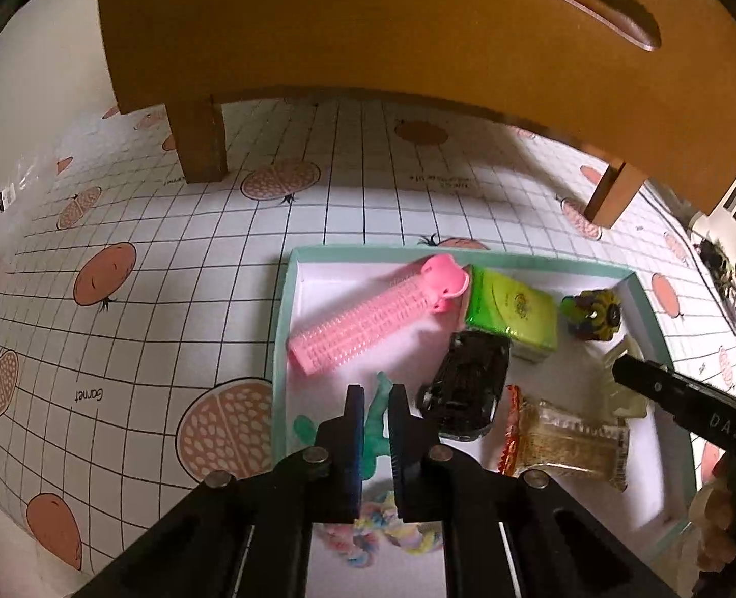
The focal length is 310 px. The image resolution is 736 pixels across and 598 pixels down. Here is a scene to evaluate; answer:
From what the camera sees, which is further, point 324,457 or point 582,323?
point 582,323

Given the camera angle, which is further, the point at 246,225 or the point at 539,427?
the point at 246,225

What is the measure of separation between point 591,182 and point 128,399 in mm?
579

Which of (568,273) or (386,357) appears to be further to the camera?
(568,273)

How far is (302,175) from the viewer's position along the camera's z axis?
273 mm

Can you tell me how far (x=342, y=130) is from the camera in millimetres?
330

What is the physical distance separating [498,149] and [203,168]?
1.144 ft

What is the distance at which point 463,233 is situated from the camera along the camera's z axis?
25.0 centimetres

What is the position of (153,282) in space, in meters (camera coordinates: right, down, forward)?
(-0.161, -0.014, 0.195)

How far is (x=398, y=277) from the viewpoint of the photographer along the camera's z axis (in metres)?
0.205

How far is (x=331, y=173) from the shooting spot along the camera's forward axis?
27.8 cm

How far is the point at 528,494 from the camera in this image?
5.9 cm

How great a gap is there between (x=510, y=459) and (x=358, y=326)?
0.373 feet

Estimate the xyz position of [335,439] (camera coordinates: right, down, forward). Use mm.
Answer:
(-10, 43, 88)

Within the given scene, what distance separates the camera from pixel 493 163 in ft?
1.069

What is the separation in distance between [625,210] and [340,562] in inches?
20.85

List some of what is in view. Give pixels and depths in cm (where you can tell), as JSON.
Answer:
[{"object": "wooden stand", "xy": [373, 30]}, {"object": "thin green toy", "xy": [377, 416], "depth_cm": 14.0}, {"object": "checked cloth", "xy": [170, 270], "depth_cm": 20.2}]

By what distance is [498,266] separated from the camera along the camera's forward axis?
20.6 centimetres
